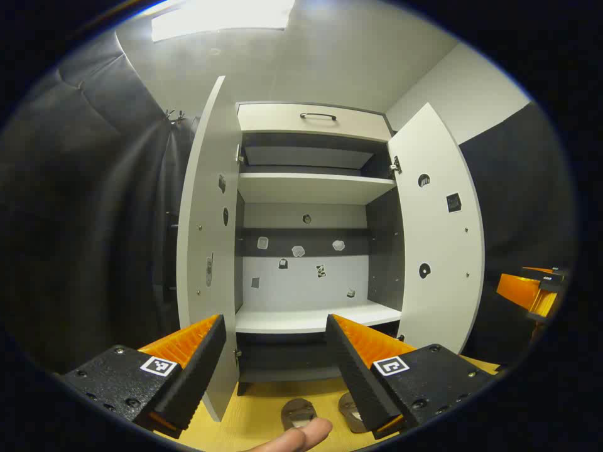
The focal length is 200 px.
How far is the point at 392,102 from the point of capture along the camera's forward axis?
1550 mm

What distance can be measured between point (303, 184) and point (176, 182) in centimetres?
60.8

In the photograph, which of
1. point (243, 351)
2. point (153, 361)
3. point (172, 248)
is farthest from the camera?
point (172, 248)

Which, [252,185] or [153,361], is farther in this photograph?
[252,185]

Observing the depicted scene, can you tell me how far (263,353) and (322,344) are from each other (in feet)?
0.718

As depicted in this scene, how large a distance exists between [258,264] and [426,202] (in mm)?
571

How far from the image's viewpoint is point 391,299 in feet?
1.776

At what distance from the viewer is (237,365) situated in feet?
1.206

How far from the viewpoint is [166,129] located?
2.458 feet

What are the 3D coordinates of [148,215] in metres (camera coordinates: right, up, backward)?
(-0.627, 0.056, -0.654)

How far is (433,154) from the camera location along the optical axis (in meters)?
0.360

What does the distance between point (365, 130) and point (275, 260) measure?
58.7cm

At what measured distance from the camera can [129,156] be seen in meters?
0.498

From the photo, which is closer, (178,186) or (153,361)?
(153,361)

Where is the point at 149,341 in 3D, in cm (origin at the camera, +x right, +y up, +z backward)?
(-57.6, -52.1, -48.7)

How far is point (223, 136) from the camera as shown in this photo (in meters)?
0.331

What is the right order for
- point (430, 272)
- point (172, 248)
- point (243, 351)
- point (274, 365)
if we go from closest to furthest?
1. point (430, 272)
2. point (274, 365)
3. point (243, 351)
4. point (172, 248)

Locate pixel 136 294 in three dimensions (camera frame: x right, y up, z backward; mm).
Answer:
(-590, -286, -507)

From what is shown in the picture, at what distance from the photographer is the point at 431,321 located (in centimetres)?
33.7

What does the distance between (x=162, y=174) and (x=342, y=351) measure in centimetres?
100.1

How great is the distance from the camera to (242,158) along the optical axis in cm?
49.7

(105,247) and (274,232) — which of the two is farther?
(274,232)

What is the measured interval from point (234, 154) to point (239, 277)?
412 mm
